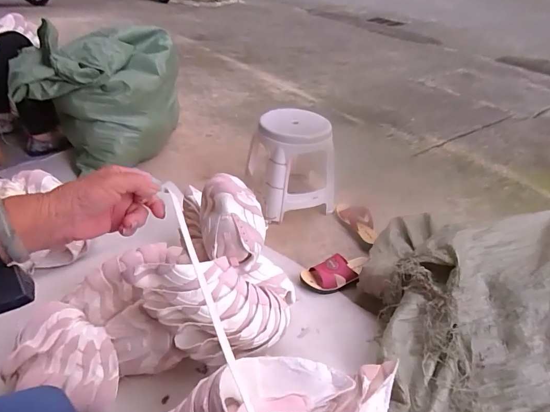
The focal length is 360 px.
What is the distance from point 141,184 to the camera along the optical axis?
0.381 meters

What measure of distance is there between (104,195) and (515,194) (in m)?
1.630

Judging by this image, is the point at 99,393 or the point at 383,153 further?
the point at 383,153

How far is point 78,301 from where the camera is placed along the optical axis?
2.569 feet

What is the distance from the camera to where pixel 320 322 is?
90.8 cm

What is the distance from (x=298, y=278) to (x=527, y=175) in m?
1.274

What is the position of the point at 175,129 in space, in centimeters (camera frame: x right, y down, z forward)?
(-46.6, -35.9, 167.0)

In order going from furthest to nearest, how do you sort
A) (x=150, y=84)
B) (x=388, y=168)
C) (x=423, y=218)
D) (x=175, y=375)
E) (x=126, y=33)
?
(x=388, y=168), (x=126, y=33), (x=150, y=84), (x=423, y=218), (x=175, y=375)

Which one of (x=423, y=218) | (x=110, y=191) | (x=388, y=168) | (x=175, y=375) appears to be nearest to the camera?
(x=110, y=191)

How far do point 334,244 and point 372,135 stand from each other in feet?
3.482

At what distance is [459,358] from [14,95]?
4.681 ft

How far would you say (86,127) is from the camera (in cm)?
126.5

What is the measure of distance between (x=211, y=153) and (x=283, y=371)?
1.135 meters

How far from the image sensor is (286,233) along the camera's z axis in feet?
3.980

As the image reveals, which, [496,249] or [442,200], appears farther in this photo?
[442,200]

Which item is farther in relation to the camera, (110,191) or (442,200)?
(442,200)

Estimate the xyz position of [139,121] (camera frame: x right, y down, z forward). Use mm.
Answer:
(-500, -312, 1318)

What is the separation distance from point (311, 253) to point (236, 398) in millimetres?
641

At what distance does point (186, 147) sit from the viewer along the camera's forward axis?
157.9 cm

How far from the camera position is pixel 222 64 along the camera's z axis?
2694 millimetres

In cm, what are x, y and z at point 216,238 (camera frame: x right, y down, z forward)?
(-13.2, 7.4, 80.7)

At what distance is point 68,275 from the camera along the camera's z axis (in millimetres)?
975

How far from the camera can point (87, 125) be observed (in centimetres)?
125.6
